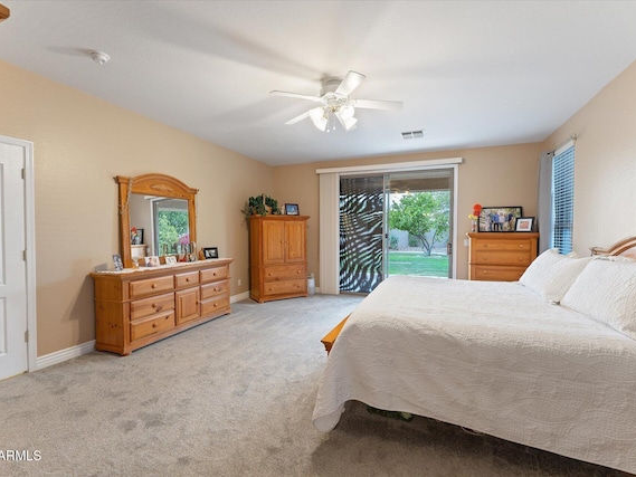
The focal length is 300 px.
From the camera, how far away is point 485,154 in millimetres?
4705

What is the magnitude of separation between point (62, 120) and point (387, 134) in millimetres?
3610

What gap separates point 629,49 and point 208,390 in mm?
3994

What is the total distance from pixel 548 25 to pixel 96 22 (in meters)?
2.92

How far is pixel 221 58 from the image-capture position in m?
2.30

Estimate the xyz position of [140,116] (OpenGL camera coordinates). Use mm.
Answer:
(-2072, 1423, -3474)

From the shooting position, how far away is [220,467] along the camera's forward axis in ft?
5.04

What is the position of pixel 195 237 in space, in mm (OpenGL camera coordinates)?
(-1761, 17, -4265)

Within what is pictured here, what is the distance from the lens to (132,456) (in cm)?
162

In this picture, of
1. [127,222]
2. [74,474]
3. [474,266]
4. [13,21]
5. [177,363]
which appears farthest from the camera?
[474,266]

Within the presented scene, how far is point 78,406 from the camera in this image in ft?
6.80

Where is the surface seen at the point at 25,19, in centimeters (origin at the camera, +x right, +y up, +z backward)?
(-188, 141, -192)

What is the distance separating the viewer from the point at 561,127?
3717 mm

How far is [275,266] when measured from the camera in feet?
16.8

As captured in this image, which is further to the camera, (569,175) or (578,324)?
(569,175)

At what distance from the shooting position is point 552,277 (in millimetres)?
2291

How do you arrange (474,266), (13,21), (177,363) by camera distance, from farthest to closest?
(474,266) → (177,363) → (13,21)

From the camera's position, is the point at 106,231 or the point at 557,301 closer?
the point at 557,301

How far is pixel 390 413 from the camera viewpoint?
194 cm

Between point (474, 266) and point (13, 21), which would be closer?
point (13, 21)

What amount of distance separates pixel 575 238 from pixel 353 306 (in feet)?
9.53

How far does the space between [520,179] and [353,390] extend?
443 cm

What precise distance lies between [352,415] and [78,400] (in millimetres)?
1957
